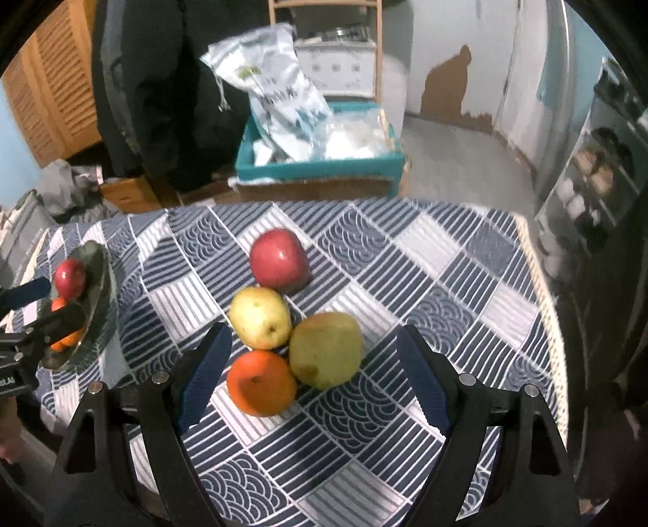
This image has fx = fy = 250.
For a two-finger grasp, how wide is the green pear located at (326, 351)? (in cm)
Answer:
7.0
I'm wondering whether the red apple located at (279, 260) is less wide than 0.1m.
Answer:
yes
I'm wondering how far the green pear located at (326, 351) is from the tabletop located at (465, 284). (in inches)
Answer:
8.1
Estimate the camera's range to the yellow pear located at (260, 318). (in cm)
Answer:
21.6
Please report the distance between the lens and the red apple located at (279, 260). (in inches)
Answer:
9.8
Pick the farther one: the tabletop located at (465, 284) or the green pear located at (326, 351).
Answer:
tabletop
